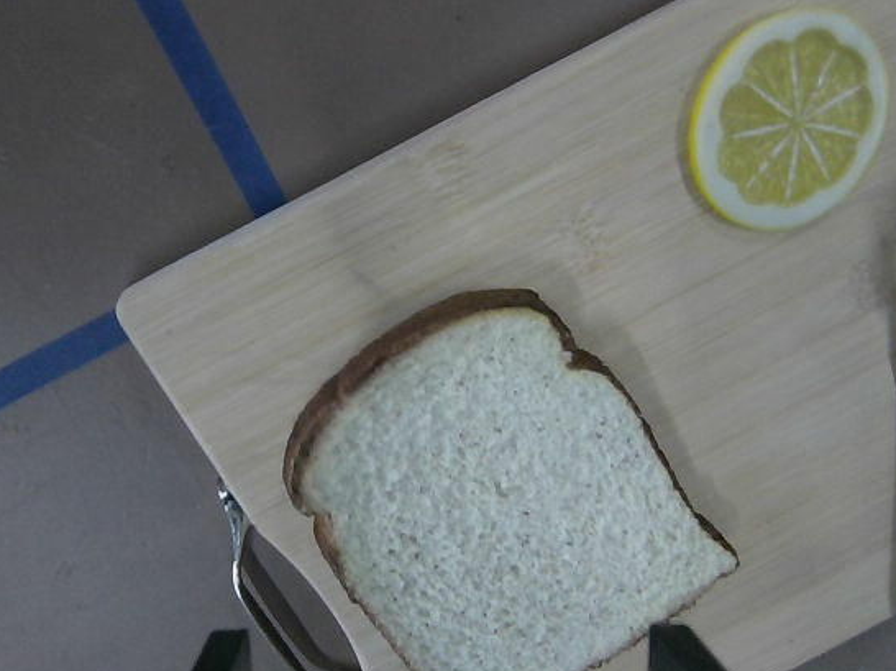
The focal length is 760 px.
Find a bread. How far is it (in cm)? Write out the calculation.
Location: (486, 483)
Edge pixels: (349, 594), (633, 405)
Apparent size = sqrt((633 - 349)**2 + (594 - 405)**2) = 341 px
Physical size ~ 9.9 cm
Depth = focal length * physical size / apparent size = 760 * 9.9 / 341 = 22.1 cm
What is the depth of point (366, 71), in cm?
20.3
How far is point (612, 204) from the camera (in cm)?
21.2
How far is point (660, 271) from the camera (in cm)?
22.2
